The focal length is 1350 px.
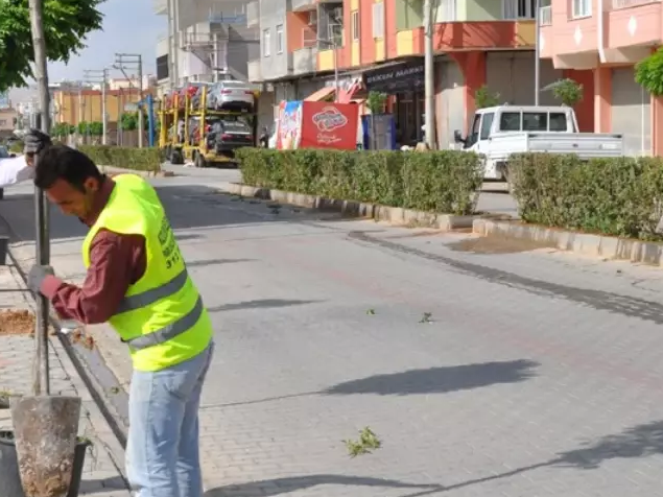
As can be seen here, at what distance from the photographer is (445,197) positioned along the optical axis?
2255 centimetres

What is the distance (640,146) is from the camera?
131 feet

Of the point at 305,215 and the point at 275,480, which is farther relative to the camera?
the point at 305,215

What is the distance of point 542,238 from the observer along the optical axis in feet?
61.7

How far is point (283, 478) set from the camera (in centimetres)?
709

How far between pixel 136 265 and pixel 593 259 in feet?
42.2

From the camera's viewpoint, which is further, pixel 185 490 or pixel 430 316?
pixel 430 316

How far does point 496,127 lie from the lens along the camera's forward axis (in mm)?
34418

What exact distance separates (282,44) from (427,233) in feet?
162

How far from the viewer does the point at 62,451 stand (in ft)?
18.9

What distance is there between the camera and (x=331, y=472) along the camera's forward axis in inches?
283

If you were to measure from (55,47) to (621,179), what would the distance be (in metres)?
7.15

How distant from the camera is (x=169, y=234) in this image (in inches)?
193

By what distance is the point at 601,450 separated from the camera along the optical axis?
743 centimetres

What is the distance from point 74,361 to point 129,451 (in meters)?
5.44

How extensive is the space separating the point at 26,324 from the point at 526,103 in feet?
129

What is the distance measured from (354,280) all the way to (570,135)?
14.7 metres

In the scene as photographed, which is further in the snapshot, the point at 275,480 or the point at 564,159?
the point at 564,159

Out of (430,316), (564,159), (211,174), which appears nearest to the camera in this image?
(430,316)

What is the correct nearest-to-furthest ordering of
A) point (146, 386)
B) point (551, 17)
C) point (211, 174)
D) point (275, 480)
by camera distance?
point (146, 386), point (275, 480), point (551, 17), point (211, 174)

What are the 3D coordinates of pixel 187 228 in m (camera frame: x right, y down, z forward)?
(-2.65, -0.37, 24.84)

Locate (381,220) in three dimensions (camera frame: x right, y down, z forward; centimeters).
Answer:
(91, -50, 2463)

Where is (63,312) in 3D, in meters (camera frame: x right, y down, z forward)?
(-0.95, 0.23, 4.77)
